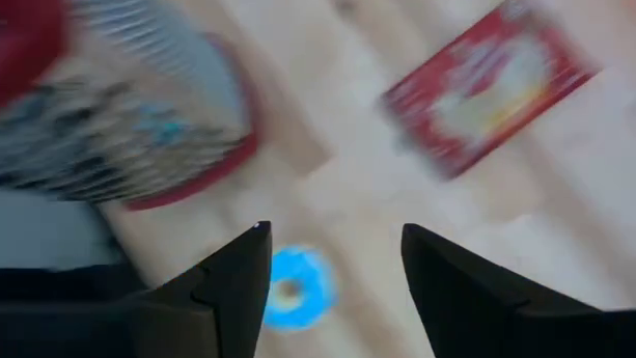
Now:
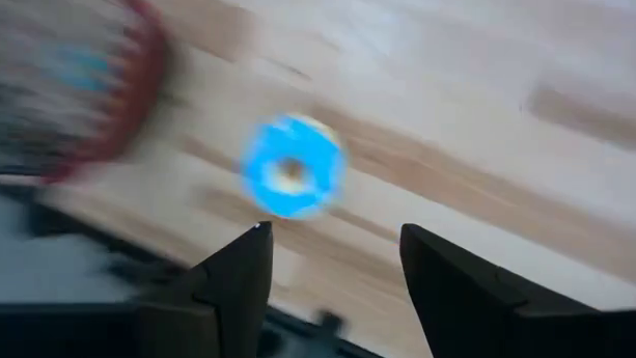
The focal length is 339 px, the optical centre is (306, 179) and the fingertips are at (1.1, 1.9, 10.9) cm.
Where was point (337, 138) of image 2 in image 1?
[332, 275]
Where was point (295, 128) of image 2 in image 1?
[304, 259]
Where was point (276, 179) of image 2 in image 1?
[275, 296]
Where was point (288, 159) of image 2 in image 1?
[290, 278]
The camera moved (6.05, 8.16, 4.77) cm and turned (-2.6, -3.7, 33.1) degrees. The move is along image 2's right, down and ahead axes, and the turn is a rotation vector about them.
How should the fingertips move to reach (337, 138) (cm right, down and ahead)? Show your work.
Same point in image 1: (332, 275)
Lens distortion: small
With the camera's turn undone = (332, 275) rotated by (2.6, 3.7, -33.1) degrees = (397, 225)
Shift in y = 225 - 138 = 87 px
Pixels from centre = 225 - 179 = 46 px
Depth = (focal length * move down - pixels from centre * move ahead) / shift = (339 * 8.16 - 46 * 4.77) / 87 = (2766.24 - 219.42) / 87 = 2546.82 / 87 = 29.3 cm
Right of the camera = (x - centre x) * depth / focal length = (337 - 306) * 29.3 / 339 = 2.7 cm
Down from the camera = (y - centre y) * depth / focal length = (138 - 179) * 29.3 / 339 = -3.5 cm
Offset = (right, down, depth) - fingertips = (2.7, -3.5, 29.3) - (1.1, 1.9, 10.9) = (1.6, -5.4, 18.4) cm
Between the fingers? no
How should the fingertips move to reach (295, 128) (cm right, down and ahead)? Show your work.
Same point in image 1: (304, 259)
Lens distortion: small
With the camera's turn undone = (304, 259) rotated by (2.6, 3.7, -33.1) degrees = (364, 226)
Shift in y = 226 - 128 = 98 px
Pixels from centre = 226 - 179 = 47 px
Depth = (focal length * move down - pixels from centre * move ahead) / shift = (339 * 8.16 - 47 * 4.77) / 98 = (2766.24 - 224.19) / 98 = 2542.05 / 98 = 25.9 cm
Right of the camera = (x - centre x) * depth / focal length = (295 - 306) * 25.9 / 339 = -0.8 cm
Down from the camera = (y - centre y) * depth / focal length = (128 - 179) * 25.9 / 339 = -3.9 cm
Offset = (right, down, depth) - fingertips = (-0.8, -3.9, 25.9) - (1.1, 1.9, 10.9) = (-1.9, -5.8, 15.0) cm
Between the fingers? no
